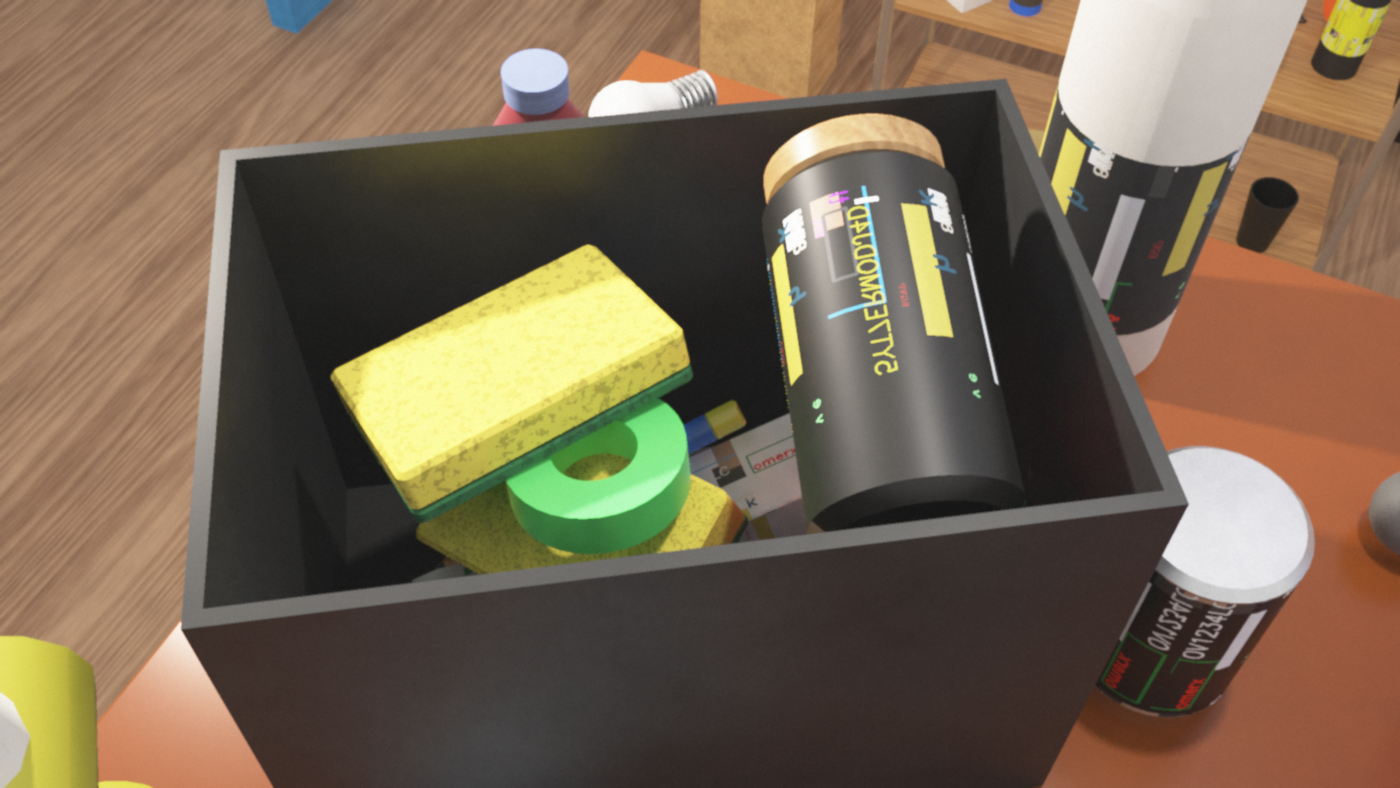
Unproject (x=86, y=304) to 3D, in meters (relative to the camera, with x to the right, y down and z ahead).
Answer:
(-0.866, -0.126, 1.990)

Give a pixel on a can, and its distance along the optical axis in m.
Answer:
(1211,585), 0.539 m

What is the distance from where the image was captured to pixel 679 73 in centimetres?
88.7

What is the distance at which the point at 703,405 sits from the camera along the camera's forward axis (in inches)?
26.74

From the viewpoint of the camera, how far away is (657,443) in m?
0.508

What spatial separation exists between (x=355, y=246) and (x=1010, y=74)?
75.30 inches

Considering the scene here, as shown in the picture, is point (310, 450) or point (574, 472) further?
point (310, 450)

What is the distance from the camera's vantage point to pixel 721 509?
519 millimetres

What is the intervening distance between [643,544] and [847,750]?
11.4 centimetres

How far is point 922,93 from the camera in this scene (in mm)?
544

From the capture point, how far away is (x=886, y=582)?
0.440m

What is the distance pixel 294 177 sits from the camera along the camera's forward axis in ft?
1.734

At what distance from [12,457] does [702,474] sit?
1533mm

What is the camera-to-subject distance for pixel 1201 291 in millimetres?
779

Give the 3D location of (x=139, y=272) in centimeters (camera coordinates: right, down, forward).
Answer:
(-80.7, -17.5, 202.9)

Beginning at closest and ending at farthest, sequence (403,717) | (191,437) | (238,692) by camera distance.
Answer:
(238,692) < (403,717) < (191,437)

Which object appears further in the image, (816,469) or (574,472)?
(574,472)

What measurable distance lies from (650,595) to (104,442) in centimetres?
161.3
